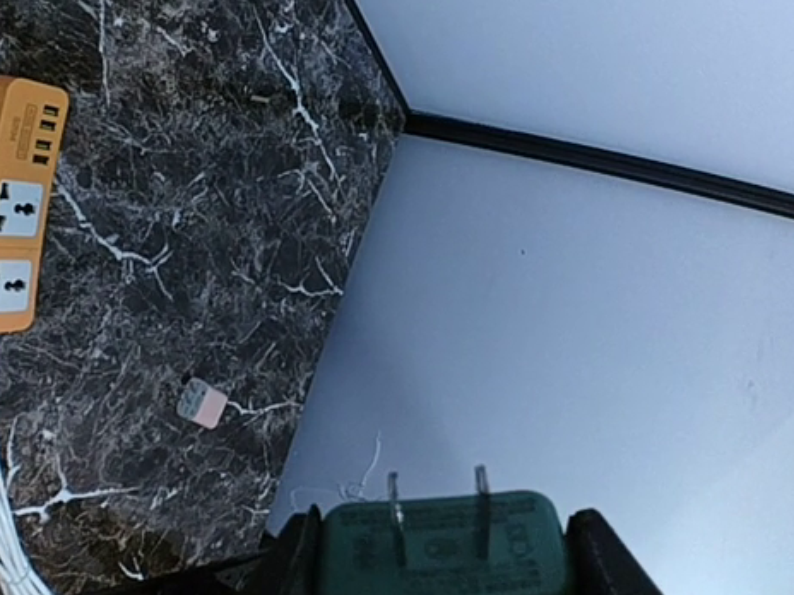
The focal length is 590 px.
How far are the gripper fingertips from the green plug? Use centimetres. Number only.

1.5

